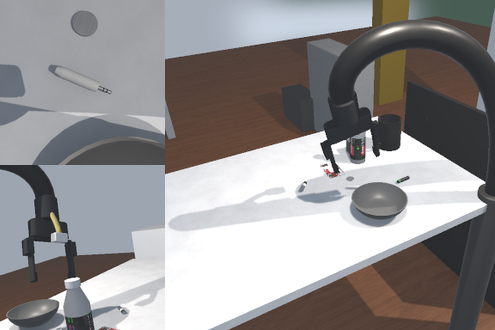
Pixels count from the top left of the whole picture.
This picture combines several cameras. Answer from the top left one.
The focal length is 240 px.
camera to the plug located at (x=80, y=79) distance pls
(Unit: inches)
Roughly 8 in.
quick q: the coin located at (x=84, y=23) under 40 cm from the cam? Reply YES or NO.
YES
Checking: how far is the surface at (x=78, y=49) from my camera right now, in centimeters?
Around 22 cm.
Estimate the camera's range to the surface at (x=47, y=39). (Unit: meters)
Estimated at 0.22 m.
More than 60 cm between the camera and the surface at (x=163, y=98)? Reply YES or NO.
NO
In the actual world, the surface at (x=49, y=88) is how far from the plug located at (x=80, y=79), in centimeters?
Roughly 3 cm in a straight line.
